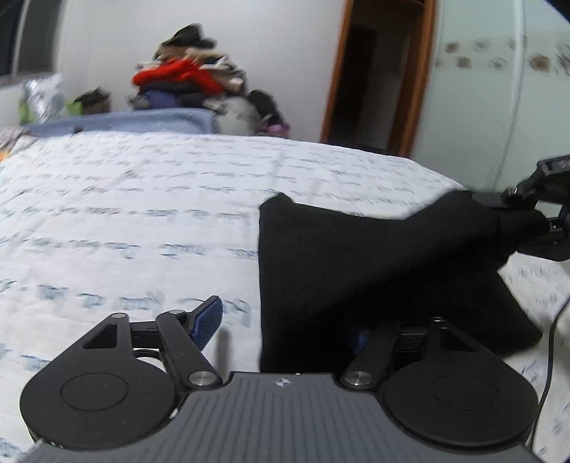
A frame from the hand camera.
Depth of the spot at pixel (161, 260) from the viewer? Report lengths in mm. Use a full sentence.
The distance from the camera to the spot at pixel (161, 260) is 217 millimetres.
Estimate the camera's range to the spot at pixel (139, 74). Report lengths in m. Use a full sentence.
The range from the camera to the spot at pixel (139, 74) is 1.627 metres.
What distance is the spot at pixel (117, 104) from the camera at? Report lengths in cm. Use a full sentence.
The spot at pixel (117, 104) appears at a camera distance of 221.7 centimetres.
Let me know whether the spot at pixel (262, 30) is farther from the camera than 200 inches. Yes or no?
no
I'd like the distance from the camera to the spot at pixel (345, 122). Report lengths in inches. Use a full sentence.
The camera is separated from the spot at pixel (345, 122) by 128.9 inches.
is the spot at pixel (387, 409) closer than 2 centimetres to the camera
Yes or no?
no
